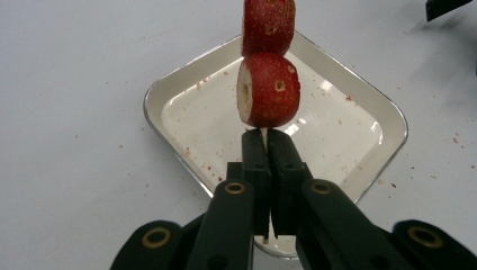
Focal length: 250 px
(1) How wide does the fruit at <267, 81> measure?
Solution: roughly 26 millimetres
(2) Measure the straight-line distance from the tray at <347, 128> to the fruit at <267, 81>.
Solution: roughly 127 millimetres
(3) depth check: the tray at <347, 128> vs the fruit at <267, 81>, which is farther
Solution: the tray
